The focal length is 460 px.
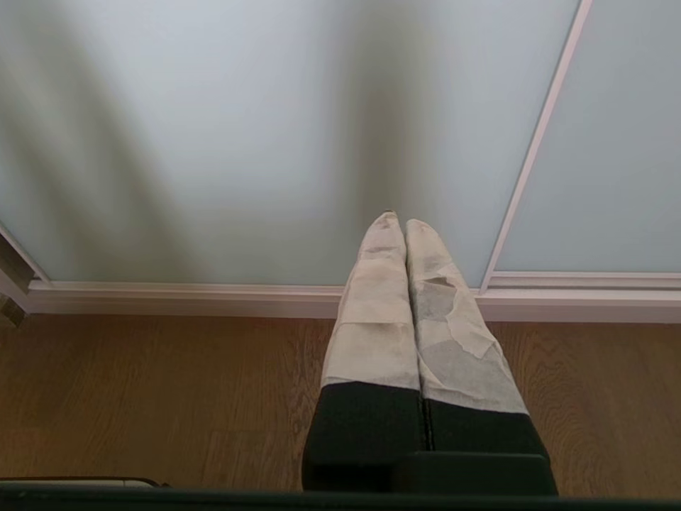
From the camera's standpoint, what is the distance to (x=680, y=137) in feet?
2.018

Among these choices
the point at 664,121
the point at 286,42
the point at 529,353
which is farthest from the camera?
the point at 529,353

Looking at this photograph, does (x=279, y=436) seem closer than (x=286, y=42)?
No

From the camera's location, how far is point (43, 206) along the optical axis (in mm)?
756

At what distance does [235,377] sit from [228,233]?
0.284 meters

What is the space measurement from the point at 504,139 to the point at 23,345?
967mm

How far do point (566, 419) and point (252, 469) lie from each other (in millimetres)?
585

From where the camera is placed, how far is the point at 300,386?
87.4 centimetres

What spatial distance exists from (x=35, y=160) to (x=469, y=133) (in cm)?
62.3

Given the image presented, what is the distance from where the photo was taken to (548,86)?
56.1 centimetres

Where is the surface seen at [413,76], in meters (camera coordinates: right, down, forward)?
(0.089, -0.218, 0.557)

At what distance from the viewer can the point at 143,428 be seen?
82.4 centimetres

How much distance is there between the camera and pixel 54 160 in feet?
2.224

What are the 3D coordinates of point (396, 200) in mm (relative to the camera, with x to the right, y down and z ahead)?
(90, -86, 721)

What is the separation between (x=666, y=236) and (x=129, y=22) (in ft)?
2.882

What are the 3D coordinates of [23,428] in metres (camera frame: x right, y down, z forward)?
(-0.560, 0.306, 0.824)

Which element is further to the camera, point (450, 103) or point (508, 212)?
point (508, 212)

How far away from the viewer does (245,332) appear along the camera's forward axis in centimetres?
94.7

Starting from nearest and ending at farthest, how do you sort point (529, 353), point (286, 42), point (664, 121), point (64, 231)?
point (286, 42), point (664, 121), point (64, 231), point (529, 353)

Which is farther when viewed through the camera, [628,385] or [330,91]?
[628,385]

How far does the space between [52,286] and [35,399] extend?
21.6 centimetres

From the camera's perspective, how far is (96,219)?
77.7cm

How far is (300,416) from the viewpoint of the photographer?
2.743 feet
